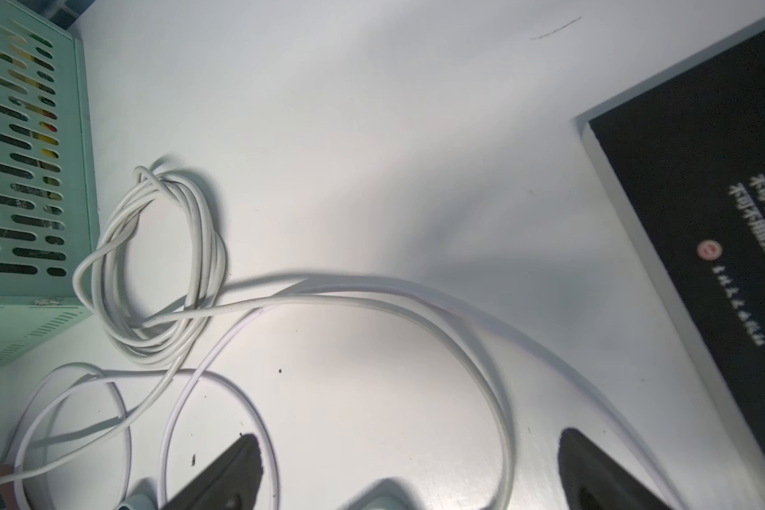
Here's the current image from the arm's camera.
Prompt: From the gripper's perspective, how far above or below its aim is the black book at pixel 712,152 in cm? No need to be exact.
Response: 7cm up

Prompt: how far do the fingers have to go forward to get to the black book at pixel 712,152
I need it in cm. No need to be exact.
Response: 6cm

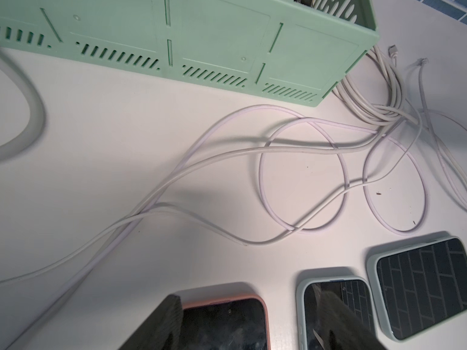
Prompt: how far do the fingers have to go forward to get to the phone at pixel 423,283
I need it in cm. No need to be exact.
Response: 8cm

